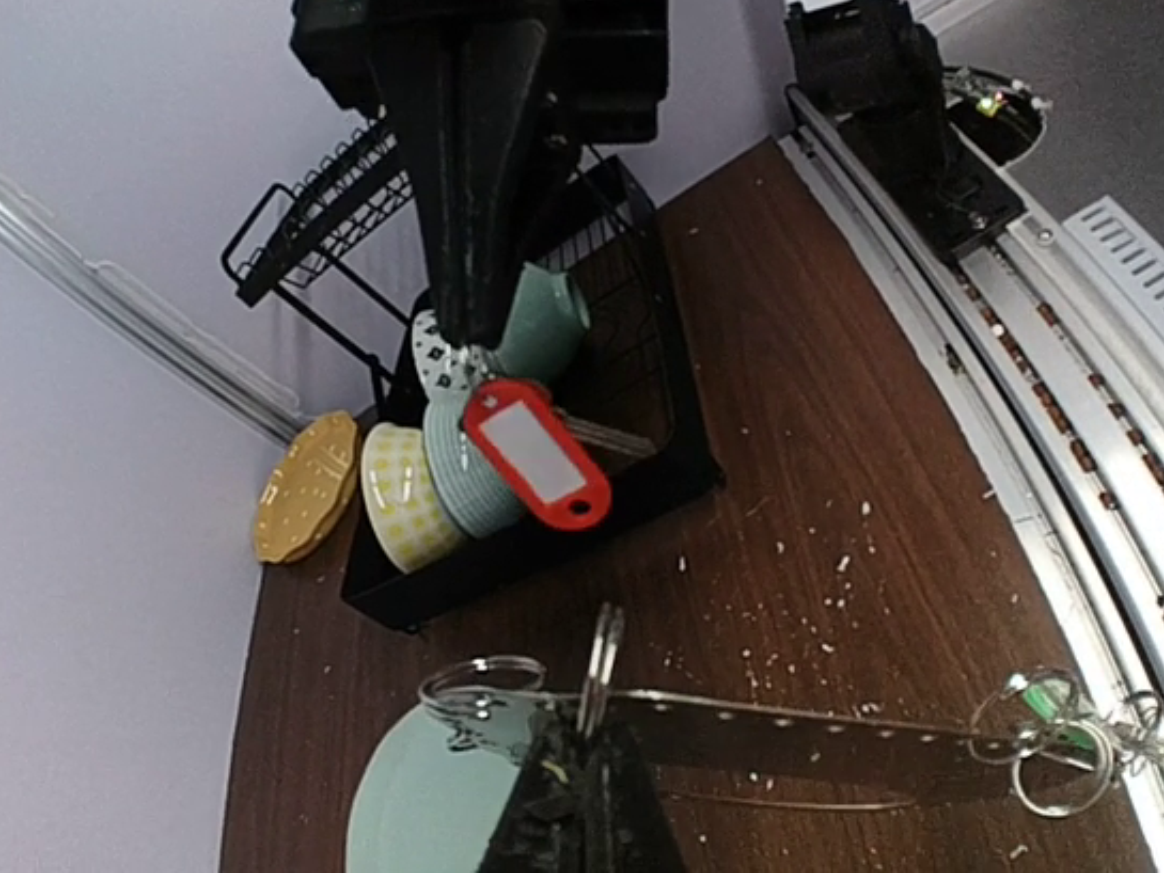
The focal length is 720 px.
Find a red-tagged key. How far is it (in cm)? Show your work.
Location: (511, 423)
Edge pixels: (484, 385), (597, 524)
Size in pixels = sqrt((597 - 484)**2 + (524 - 385)**2) = 179 px
Real size ~ 4.6 cm
Distance = focal length * real size / size in pixels = 720 * 4.6 / 179 = 18.5 cm
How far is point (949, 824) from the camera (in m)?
0.243
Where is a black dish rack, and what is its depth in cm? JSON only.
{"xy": [631, 376], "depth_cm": 54.8}
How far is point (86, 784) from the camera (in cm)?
46.2
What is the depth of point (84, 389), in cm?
67.2
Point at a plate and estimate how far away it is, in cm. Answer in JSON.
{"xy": [426, 810], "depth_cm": 40.9}
